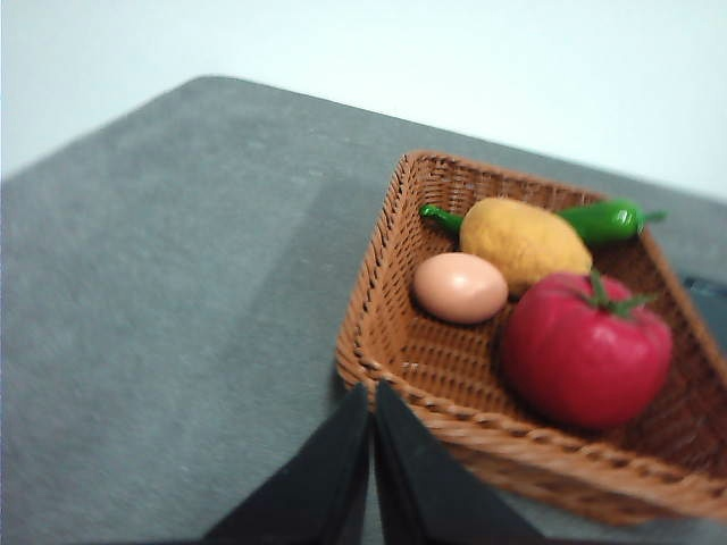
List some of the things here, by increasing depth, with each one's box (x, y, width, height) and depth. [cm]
1. red tomato: [502, 272, 170, 157]; 24.1 cm
2. brown wicker basket: [336, 151, 391, 374]; 25.2 cm
3. brown egg: [413, 252, 95, 72]; 30.6 cm
4. yellow potato: [460, 198, 132, 97]; 33.3 cm
5. green chili pepper: [557, 199, 109, 46]; 37.7 cm
6. green chili pepper: [419, 204, 44, 31]; 40.1 cm

